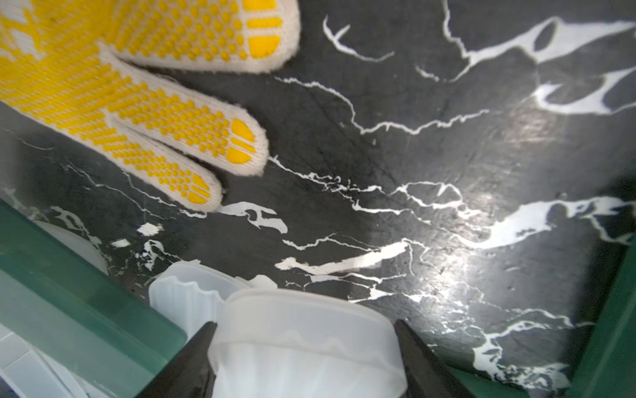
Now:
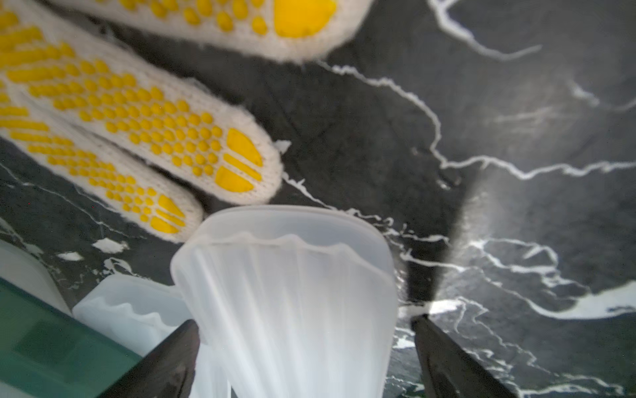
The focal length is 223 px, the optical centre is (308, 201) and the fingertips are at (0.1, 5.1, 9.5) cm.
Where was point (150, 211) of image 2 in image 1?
[187, 188]
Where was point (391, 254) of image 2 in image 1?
[346, 207]
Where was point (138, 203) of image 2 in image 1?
[180, 182]
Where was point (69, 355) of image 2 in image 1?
[119, 310]
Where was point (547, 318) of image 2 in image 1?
[474, 249]
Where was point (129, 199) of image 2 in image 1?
[173, 181]
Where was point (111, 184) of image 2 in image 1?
[162, 172]
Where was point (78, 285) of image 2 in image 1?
[123, 271]
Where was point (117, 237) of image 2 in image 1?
[155, 220]
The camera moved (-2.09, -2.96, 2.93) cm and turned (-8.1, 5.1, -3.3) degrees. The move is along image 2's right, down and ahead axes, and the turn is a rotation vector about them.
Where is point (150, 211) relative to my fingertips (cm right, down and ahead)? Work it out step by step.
In image 1: (187, 188)
Lens distortion: small
Corrected for the turn = (187, 188) rotated by (8.1, -5.1, 3.3) degrees = (159, 146)
Parallax in y = 146 - 211 = -65 px
Pixels from centre = 146 - 201 = -55 px
Depth = (focal length * move down - pixels from centre * move ahead) / parallax = (223 * (-2.96) - (-55) * 2.93) / (-65) = (-660.08 - (-161.15)) / (-65) = -498.93 / (-65) = 7.7 cm
Right of the camera = (x - centre x) * depth / focal length = (150 - 308) * 7.7 / 223 = -5.5 cm
Down from the camera = (y - centre y) * depth / focal length = (211 - 201) * 7.7 / 223 = 0.3 cm
Offset = (right, down, depth) - fingertips = (-5.5, 0.3, 7.7) - (0.1, 5.1, 9.5) = (-5.6, -4.8, -1.8) cm
Between the fingers? no
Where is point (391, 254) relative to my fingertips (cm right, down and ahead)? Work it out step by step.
In image 1: (346, 207)
Lens distortion: small
Corrected for the turn = (346, 207) rotated by (8.1, -5.1, 3.3) degrees = (326, 177)
Parallax in y = 177 - 254 = -77 px
Pixels from centre = 177 - 201 = -24 px
Depth = (focal length * move down - pixels from centre * move ahead) / parallax = (223 * (-2.96) - (-24) * 2.93) / (-77) = (-660.08 - (-70.32)) / (-77) = -589.76 / (-77) = 7.7 cm
Right of the camera = (x - centre x) * depth / focal length = (391 - 308) * 7.7 / 223 = 2.9 cm
Down from the camera = (y - centre y) * depth / focal length = (254 - 201) * 7.7 / 223 = 1.8 cm
Offset = (right, down, depth) - fingertips = (2.9, 1.8, 7.7) - (0.1, 5.1, 9.5) = (2.8, -3.3, -1.8) cm
Between the fingers? no
